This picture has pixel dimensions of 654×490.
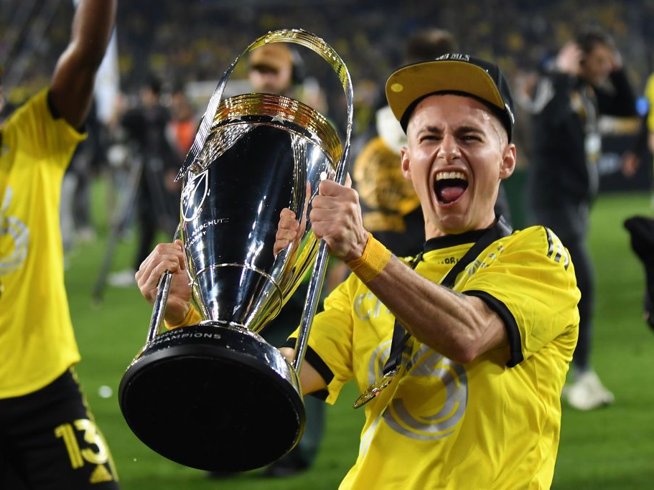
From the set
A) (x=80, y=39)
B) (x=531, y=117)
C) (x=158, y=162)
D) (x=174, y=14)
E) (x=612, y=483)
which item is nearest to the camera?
(x=80, y=39)

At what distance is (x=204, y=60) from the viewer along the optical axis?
97.6ft

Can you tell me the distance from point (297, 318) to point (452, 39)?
1.82 m

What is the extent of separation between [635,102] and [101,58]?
4.33 meters

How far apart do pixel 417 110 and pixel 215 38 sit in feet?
96.7

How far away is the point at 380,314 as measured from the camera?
2.15 m

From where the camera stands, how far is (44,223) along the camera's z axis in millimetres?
3158

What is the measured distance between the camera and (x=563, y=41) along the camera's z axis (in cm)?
2747

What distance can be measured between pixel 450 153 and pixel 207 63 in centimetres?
2843

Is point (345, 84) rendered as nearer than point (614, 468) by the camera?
Yes

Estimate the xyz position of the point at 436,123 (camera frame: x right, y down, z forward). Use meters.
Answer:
(0.23, -0.26, 2.07)

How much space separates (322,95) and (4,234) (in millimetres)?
16171

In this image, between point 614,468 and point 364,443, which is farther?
point 614,468

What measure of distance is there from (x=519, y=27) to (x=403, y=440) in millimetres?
26525

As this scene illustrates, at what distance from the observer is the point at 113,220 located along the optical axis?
15293 millimetres

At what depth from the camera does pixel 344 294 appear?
230 cm

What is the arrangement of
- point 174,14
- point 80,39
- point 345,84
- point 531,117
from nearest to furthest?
point 345,84 → point 80,39 → point 531,117 → point 174,14

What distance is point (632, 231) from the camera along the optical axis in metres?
3.27

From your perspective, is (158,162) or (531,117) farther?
(158,162)

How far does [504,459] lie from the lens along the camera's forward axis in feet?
6.46

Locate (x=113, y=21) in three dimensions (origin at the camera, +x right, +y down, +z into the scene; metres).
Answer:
(-0.67, -0.70, 3.10)

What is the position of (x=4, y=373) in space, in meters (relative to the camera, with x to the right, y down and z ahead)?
(-0.97, 0.39, 2.99)

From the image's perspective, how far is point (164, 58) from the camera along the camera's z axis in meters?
29.6
